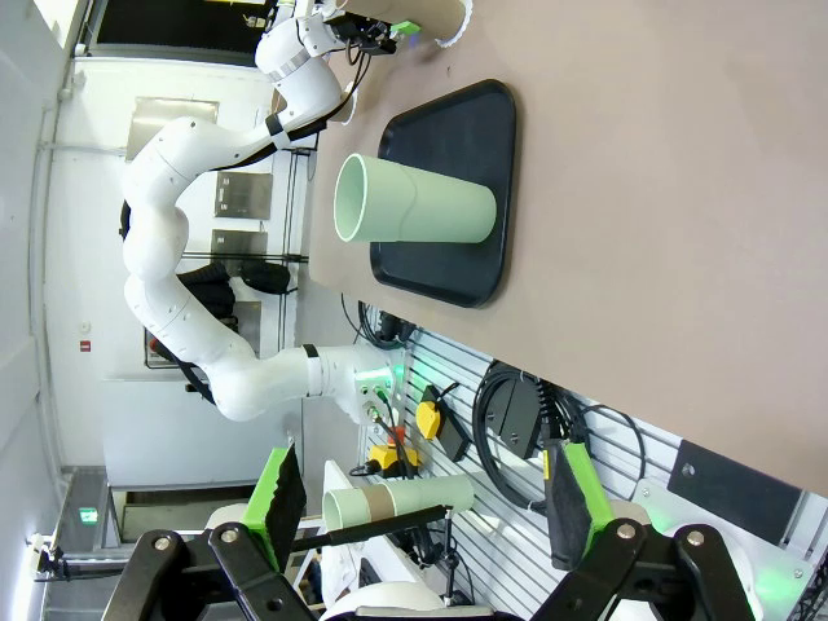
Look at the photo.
What would the coordinates of the mint cup be in the camera's reference frame (x right, y down, z forward), in centimeters?
(0.1, -10.6, 44.7)
